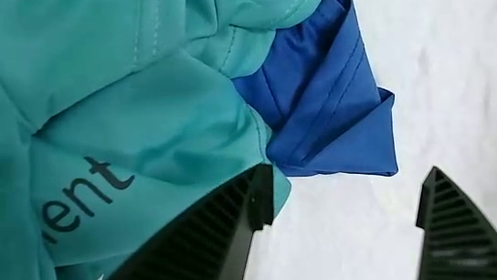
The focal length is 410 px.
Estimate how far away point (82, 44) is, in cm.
13.1
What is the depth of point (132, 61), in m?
0.132
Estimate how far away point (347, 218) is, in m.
0.233
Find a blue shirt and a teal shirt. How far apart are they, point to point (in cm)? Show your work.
Blue shirt: at (329, 105), depth ≈ 19.2 cm
Teal shirt: at (120, 37), depth ≈ 13.3 cm
Offset across the image ≈ 7.5 cm
Depth offset = 19.2 − 13.3 = 5.9 cm
Straight-line distance = √(offset across the image² + depth offset²) = √(7.5² + 5.9²) = 9.5 cm
